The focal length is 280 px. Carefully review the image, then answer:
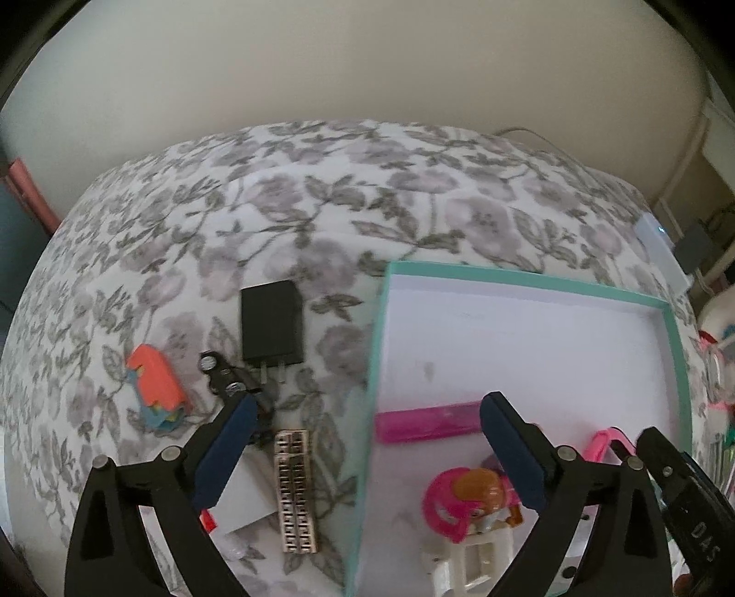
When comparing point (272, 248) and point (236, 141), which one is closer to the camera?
point (272, 248)

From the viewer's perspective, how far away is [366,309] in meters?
0.205

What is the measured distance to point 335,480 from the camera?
0.501 ft

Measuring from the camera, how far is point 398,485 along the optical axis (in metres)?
0.147

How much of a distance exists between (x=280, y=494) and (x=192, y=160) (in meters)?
0.477

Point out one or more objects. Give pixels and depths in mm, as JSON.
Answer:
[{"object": "black clip", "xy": [225, 368], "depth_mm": 159}, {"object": "orange toy", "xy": [156, 377], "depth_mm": 166}, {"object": "teal-rimmed white box", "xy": [596, 290], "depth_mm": 173}, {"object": "pink bar", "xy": [427, 420], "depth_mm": 155}, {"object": "black charger", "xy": [272, 322], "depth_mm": 175}, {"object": "patterned strip", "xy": [296, 492], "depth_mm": 138}]

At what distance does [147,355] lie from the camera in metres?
0.173

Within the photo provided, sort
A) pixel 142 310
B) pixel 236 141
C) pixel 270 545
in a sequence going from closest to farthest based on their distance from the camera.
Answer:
pixel 270 545 < pixel 142 310 < pixel 236 141

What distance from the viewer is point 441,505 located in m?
0.107

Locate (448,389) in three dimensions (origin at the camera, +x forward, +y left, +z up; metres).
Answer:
(0.172, -0.052, -0.047)

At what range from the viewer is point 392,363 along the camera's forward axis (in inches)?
7.19

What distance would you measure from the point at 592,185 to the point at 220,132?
0.638m

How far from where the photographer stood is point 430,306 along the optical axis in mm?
199

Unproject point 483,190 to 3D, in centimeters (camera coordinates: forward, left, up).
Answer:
(25.9, -12.4, 13.2)

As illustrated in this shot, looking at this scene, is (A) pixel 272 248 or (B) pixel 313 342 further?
(A) pixel 272 248

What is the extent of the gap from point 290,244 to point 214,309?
0.278 ft

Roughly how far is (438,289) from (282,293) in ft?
0.361

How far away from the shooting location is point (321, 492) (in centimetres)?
14.9
